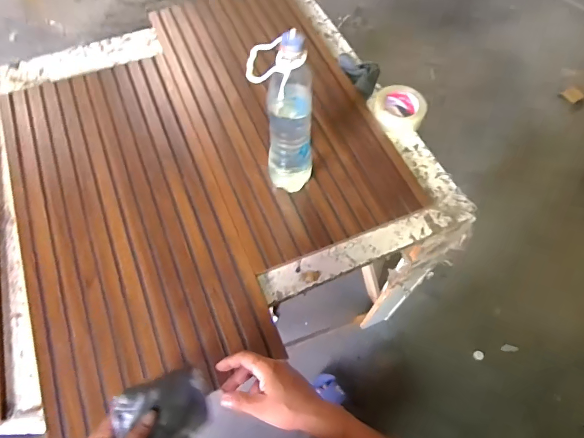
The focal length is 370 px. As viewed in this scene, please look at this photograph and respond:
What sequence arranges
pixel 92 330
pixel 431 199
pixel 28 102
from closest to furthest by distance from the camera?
pixel 92 330, pixel 431 199, pixel 28 102

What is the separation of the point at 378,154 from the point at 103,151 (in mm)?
564

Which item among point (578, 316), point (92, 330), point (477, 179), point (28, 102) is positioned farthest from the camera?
point (477, 179)

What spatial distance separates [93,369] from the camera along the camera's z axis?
581 mm

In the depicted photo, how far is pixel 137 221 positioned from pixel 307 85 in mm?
395

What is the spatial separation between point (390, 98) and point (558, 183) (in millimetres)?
1375

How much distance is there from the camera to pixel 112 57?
927mm

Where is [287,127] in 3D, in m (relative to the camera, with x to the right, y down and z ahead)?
(-0.008, -0.145, 0.614)

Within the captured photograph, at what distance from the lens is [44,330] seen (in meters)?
0.583

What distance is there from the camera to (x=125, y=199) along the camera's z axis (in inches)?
28.65

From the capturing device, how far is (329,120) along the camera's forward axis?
2.728 feet

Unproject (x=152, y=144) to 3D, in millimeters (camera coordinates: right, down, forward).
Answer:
(-292, -152, 787)

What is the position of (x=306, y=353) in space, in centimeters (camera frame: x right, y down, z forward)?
(5.1, 49.7, 134.1)

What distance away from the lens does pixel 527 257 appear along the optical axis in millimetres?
1699

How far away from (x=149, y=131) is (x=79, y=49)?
341 mm

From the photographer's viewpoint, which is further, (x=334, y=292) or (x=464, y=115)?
(x=464, y=115)

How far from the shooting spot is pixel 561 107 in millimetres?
1990

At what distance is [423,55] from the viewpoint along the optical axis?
82.79 inches

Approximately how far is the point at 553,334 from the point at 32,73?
2.021 m

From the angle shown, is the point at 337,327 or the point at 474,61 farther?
the point at 474,61

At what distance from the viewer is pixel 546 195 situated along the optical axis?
69.67 inches

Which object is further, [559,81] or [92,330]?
[559,81]

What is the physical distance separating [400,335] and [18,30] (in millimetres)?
2533
